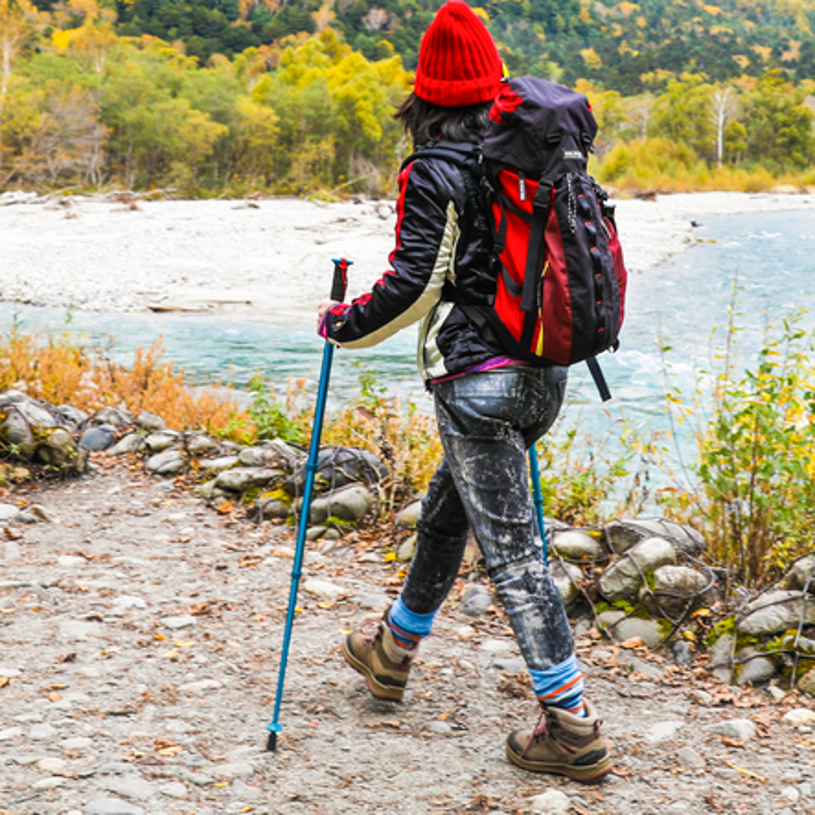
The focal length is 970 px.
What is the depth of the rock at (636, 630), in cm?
394.9
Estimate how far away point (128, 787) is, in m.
2.80
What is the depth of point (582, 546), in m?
4.43
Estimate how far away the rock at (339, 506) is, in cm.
531.6
